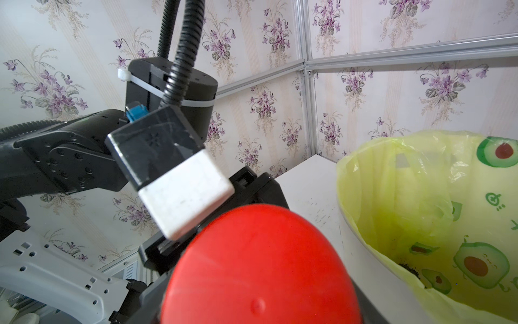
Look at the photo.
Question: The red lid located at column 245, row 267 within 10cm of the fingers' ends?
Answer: Yes

